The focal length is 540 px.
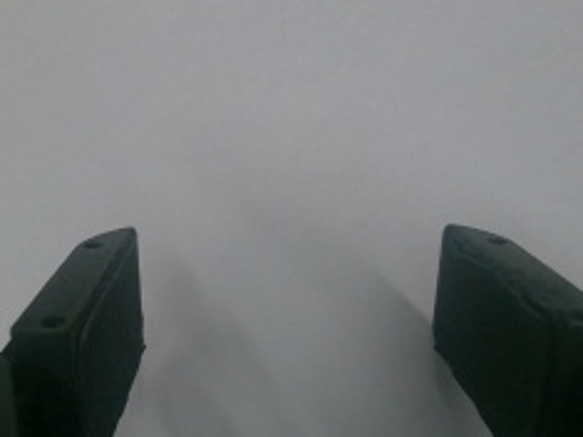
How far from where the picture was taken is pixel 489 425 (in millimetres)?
78

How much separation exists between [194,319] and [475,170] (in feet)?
0.248

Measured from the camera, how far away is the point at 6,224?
0.130 metres

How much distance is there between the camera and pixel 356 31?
0.163 meters

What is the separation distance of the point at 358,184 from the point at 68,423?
88mm

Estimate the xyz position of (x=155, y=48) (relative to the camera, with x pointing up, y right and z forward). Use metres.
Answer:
(0.052, -0.042, 0.163)

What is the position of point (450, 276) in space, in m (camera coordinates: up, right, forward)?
(-0.009, 0.025, 0.089)

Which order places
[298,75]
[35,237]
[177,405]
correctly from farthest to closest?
[298,75], [35,237], [177,405]

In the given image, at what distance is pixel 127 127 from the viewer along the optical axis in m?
0.146

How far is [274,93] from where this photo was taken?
15.1cm

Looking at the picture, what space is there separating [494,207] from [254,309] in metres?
0.060

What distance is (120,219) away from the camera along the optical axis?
0.426 ft

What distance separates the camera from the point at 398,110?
0.146 meters

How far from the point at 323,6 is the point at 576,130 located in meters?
0.081

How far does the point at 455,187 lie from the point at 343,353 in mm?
50

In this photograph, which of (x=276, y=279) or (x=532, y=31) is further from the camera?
(x=532, y=31)

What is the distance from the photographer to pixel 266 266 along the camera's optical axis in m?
0.122

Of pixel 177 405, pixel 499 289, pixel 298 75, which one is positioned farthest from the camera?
pixel 298 75

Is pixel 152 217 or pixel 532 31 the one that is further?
pixel 532 31

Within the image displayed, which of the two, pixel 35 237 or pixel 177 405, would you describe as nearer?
pixel 177 405

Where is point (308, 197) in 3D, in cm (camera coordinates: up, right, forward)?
(0.5, 0.4, 13.2)

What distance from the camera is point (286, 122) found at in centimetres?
14.5

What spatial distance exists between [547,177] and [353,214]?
0.047 m
